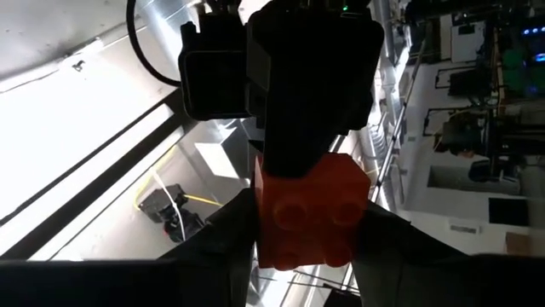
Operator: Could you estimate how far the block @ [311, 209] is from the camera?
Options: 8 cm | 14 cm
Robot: 8 cm
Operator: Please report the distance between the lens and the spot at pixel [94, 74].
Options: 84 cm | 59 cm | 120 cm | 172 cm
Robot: 172 cm
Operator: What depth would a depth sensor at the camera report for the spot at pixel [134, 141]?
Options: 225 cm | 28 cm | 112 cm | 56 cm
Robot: 112 cm
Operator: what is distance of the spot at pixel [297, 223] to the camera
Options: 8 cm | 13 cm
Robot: 8 cm
